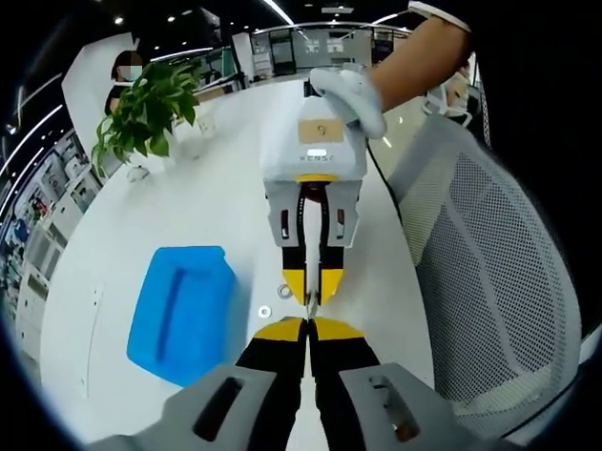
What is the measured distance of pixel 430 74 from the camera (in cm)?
15.7

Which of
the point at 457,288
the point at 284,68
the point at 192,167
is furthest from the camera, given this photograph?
the point at 284,68

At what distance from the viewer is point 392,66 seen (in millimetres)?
162

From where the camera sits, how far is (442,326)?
20.4 cm

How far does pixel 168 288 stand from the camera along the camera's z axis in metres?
0.242

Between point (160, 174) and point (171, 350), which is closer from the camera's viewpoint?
point (171, 350)

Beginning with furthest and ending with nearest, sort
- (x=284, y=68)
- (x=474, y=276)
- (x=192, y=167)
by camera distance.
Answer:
(x=284, y=68), (x=192, y=167), (x=474, y=276)

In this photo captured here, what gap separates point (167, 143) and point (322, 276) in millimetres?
512

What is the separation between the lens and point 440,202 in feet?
0.847

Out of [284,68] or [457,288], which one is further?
[284,68]

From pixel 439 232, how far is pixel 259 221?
288 mm

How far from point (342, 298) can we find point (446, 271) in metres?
0.161

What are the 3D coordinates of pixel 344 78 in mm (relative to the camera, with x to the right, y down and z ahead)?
(25, -86, 93)

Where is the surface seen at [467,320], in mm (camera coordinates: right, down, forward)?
(205, 119, 166)

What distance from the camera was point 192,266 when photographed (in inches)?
10.13

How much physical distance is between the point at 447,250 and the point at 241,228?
31.9 centimetres

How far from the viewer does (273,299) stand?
0.231 metres

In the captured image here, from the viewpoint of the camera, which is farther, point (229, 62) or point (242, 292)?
point (229, 62)

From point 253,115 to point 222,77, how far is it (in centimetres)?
96.8

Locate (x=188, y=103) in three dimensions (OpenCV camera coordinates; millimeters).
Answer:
(-318, -342, 425)

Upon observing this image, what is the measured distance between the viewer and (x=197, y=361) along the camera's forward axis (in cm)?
17.8

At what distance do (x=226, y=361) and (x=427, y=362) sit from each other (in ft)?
0.745

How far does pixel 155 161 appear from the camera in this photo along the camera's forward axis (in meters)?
0.495
